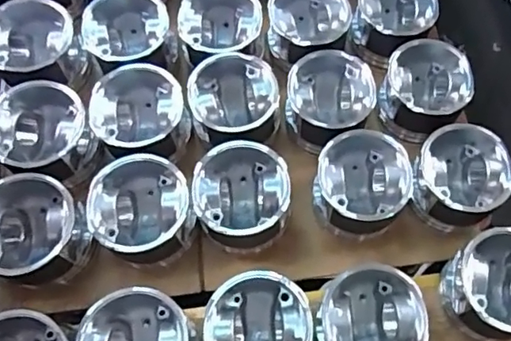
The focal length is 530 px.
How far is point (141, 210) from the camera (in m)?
0.585
